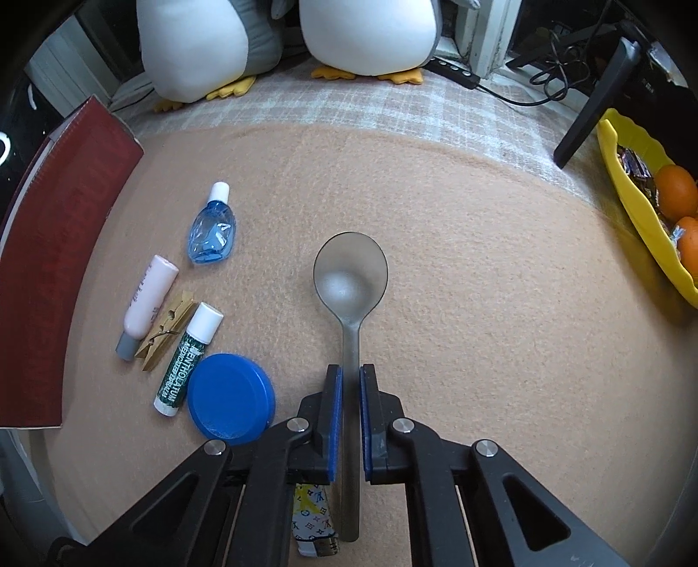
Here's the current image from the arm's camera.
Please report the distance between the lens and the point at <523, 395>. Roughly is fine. 12 centimetres.
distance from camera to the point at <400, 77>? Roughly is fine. 18 centimetres.
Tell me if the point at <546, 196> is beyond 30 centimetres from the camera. No.
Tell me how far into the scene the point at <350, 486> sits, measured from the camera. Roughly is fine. 11 centimetres.
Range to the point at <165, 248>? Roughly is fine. 16 centimetres.
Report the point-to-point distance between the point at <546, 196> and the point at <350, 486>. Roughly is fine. 22 centimetres.
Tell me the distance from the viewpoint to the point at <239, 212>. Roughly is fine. 16 centimetres.
